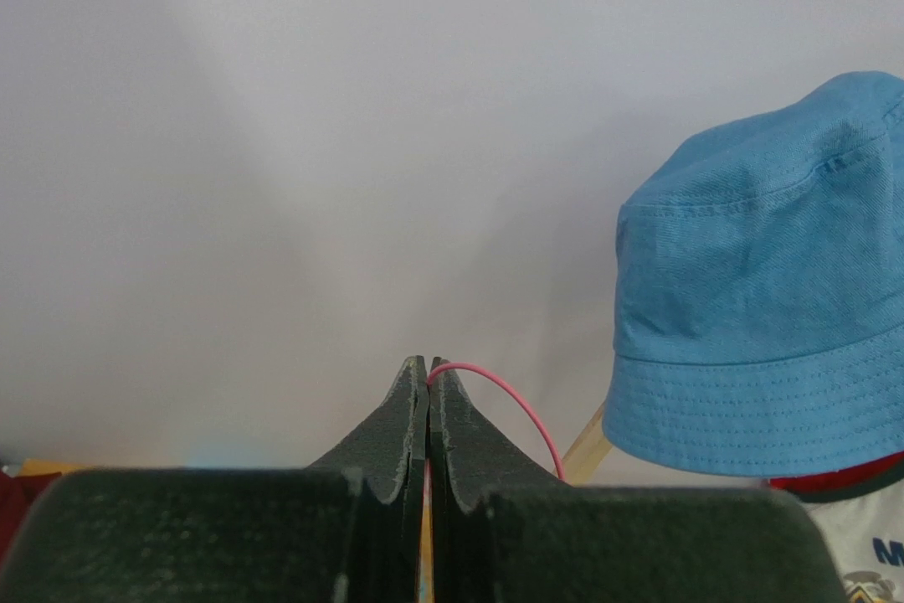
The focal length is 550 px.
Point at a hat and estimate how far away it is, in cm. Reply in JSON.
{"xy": [787, 300], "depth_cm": 25.1}
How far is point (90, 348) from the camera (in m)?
0.52
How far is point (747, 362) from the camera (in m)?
0.26
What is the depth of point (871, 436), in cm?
24.3
